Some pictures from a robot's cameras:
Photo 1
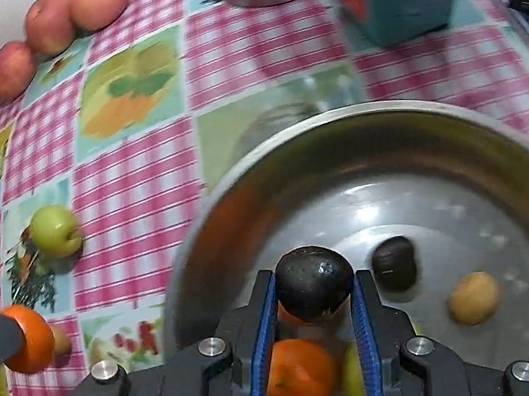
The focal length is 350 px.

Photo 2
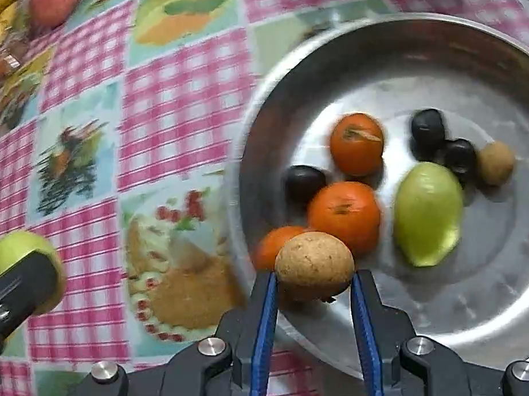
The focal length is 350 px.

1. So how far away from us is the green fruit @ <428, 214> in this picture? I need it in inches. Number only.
6.4
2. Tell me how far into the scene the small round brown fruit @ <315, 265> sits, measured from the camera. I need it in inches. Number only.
4.3
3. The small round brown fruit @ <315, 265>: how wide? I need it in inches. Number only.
1.1
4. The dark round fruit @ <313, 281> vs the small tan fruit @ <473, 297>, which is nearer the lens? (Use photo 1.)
dark round fruit
